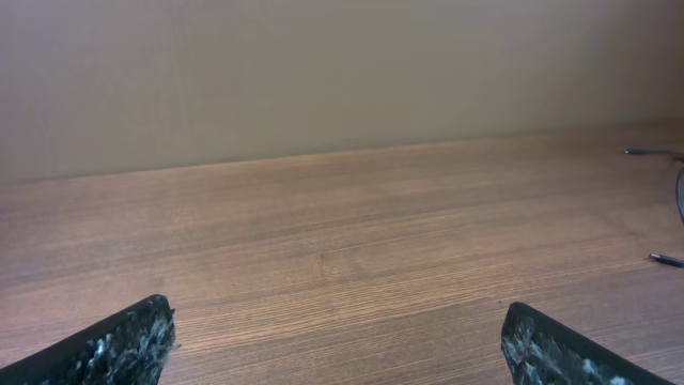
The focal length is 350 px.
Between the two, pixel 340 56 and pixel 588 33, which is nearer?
pixel 340 56

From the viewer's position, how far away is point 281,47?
0.54m

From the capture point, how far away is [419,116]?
661 mm

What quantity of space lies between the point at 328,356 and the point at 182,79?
45.9 cm

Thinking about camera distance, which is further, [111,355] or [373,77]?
[373,77]

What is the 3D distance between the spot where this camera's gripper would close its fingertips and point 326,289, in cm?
25.1

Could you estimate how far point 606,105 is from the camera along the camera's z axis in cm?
76.2

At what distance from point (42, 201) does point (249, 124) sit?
31.2 cm

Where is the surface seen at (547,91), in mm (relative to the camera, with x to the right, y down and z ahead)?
(420, -210, 706)

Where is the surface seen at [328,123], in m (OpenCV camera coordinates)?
(-0.026, -0.125, 0.623)

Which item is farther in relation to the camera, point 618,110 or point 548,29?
point 618,110

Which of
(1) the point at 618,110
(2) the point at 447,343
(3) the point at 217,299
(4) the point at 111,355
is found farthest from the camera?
(1) the point at 618,110

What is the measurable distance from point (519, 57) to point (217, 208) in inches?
23.79

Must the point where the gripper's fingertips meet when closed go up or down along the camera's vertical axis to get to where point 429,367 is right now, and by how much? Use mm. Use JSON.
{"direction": "down", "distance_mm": 101}

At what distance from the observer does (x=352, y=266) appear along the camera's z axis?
1.203ft

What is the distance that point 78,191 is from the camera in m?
0.51

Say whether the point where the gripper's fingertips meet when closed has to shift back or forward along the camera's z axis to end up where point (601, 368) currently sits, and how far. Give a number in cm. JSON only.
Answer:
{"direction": "back", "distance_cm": 3.4}

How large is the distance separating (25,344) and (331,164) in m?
0.43

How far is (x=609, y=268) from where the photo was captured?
364mm

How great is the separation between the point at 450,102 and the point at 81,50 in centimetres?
59.9

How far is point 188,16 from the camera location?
0.49 metres

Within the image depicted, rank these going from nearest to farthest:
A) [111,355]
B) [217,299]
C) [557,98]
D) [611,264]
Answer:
1. [111,355]
2. [217,299]
3. [611,264]
4. [557,98]

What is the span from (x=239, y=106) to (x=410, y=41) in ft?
1.01

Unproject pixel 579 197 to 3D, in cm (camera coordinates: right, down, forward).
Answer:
(34.0, 0.5, 49.3)

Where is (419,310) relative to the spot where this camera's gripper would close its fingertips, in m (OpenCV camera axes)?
(0.071, 0.073, 0.221)

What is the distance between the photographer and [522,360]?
86 millimetres

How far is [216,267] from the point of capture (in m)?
0.36
